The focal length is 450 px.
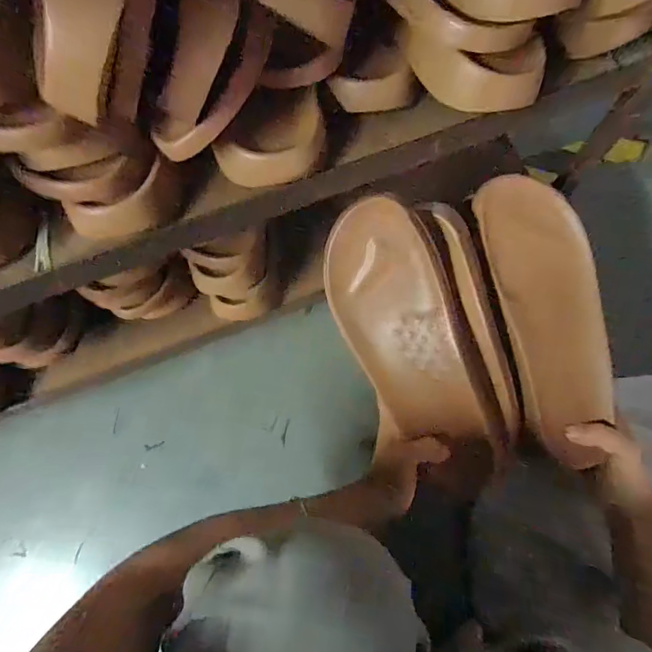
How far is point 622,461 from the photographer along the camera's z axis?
40.7cm

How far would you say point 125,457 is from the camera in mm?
627

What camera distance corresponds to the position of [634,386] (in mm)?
591

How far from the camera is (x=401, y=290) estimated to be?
40.3 centimetres

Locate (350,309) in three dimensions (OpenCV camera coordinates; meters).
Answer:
(0.023, -0.015, 0.419)

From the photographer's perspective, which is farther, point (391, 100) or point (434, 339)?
point (434, 339)

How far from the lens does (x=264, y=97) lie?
1.049ft

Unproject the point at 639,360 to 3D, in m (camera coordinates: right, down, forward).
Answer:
(0.632, 0.070, 0.902)

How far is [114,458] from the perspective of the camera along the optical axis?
2.065ft

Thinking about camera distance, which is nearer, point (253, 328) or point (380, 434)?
point (380, 434)

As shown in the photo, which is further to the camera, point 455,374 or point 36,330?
point 36,330

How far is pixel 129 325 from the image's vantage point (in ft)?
1.788

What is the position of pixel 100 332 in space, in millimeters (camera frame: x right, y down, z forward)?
(-269, 8, 533)

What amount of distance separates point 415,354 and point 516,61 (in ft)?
0.768

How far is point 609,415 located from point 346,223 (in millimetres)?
311

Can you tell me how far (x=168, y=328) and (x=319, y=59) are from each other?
369 mm

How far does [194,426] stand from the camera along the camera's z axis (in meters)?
0.621

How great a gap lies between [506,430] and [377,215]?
9.26 inches

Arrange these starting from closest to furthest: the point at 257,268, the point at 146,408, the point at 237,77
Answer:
the point at 237,77, the point at 257,268, the point at 146,408

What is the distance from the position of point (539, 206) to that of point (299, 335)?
340 millimetres

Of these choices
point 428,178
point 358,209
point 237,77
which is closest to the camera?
point 237,77

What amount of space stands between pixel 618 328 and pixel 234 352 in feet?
2.753

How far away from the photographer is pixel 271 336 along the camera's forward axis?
2.045 ft
